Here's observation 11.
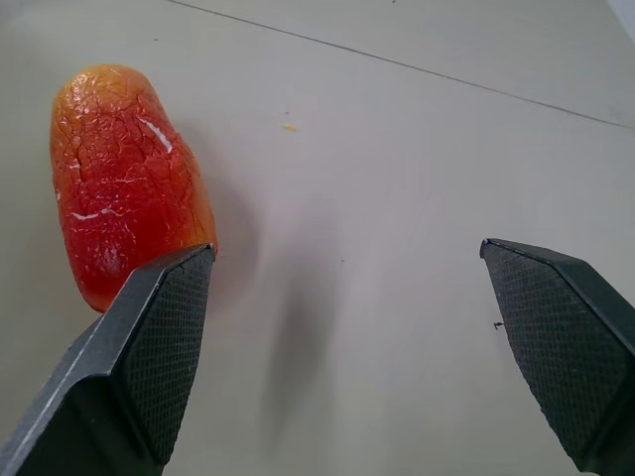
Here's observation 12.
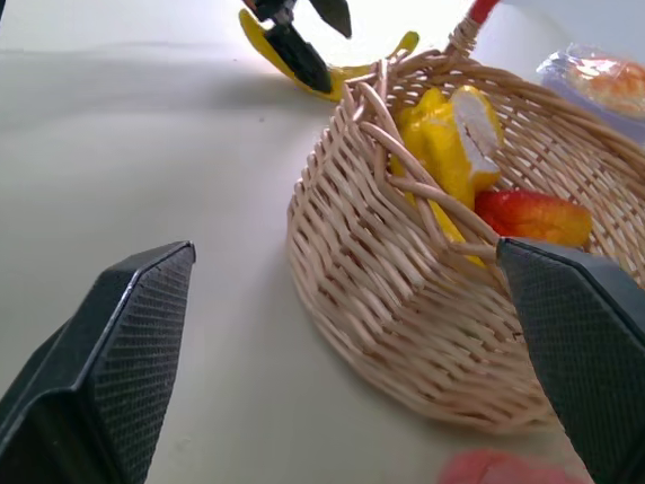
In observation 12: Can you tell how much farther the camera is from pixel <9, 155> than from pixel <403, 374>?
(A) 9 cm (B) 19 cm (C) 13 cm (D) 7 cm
D
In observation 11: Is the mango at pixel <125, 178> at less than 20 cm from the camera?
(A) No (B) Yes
B
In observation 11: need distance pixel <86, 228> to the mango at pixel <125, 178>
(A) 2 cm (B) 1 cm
A
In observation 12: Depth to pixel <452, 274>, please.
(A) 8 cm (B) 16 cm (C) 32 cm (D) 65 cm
B
